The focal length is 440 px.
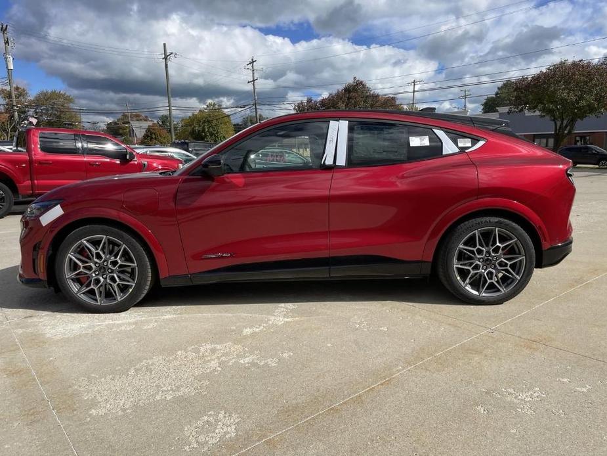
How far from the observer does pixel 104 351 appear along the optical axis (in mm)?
3111

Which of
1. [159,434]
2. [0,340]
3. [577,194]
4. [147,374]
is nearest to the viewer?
[159,434]

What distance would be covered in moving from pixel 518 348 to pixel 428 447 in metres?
1.30

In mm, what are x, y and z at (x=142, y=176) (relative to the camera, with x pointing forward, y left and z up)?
(3820, 1398, 448)

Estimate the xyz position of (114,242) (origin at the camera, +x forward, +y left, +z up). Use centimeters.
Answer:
(367, 158, -12)

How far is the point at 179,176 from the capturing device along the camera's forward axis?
364cm

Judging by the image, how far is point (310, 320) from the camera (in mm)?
3545

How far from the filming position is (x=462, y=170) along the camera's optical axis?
3578mm

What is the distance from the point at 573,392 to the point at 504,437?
0.66 m

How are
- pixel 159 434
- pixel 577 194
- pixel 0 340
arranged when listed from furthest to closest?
pixel 577 194 → pixel 0 340 → pixel 159 434

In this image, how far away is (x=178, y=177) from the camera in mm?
3641

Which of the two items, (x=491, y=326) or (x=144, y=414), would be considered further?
(x=491, y=326)

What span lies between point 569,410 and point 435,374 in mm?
710

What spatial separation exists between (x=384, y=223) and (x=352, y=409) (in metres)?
1.64

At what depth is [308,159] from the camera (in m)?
3.64

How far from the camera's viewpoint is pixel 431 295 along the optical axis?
4113 millimetres

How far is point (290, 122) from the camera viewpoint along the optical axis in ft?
12.1

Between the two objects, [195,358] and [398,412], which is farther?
[195,358]

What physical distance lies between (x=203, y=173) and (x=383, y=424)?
2.32 metres

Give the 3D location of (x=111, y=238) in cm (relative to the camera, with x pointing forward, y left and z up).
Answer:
(363, 159, -9)

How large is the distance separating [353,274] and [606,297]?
7.53 ft

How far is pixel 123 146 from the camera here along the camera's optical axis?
34.2 ft
